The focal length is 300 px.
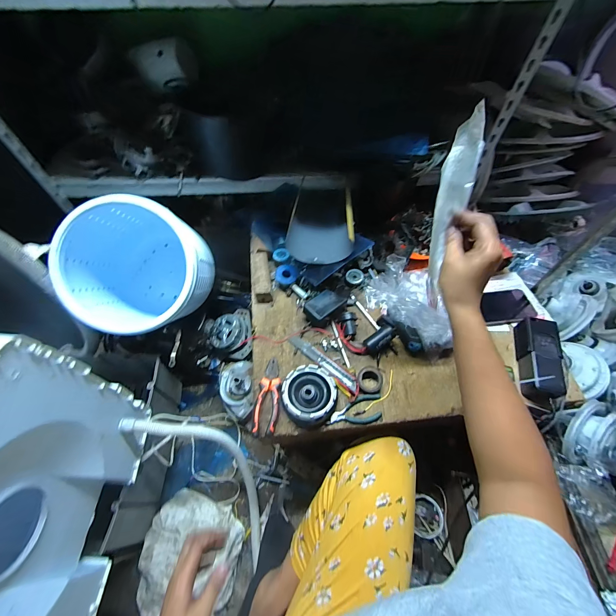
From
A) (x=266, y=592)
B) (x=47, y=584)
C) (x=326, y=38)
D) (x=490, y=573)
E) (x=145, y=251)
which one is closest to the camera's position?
(x=490, y=573)

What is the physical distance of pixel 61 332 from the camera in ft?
2.764

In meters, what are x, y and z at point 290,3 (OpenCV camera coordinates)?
(-0.030, -0.528, 0.514)

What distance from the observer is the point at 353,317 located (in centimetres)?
64.9

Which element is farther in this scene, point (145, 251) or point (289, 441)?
point (145, 251)

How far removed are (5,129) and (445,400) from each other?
113.3 cm

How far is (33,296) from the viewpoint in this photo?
760 millimetres

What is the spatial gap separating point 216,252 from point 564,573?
97.4cm

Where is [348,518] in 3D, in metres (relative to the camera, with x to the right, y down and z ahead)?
(0.070, 0.363, 0.513)

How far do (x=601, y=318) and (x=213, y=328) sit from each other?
41.21 inches

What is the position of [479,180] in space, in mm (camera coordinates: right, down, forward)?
(498, -369, 860)

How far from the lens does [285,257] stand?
0.745 metres

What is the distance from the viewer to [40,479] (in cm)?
40.1

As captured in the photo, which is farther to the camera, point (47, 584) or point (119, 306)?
point (119, 306)

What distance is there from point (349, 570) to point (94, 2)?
1.035 meters

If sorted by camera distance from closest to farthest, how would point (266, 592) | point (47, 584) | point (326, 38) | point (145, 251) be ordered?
point (47, 584), point (266, 592), point (326, 38), point (145, 251)

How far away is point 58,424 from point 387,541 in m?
0.529

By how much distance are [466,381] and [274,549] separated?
2.107 feet

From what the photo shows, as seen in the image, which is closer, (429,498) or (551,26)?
(551,26)

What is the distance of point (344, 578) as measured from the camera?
46.3 cm

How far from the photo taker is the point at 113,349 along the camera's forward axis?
899 millimetres

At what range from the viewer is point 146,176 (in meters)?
0.783

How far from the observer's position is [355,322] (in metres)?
0.665
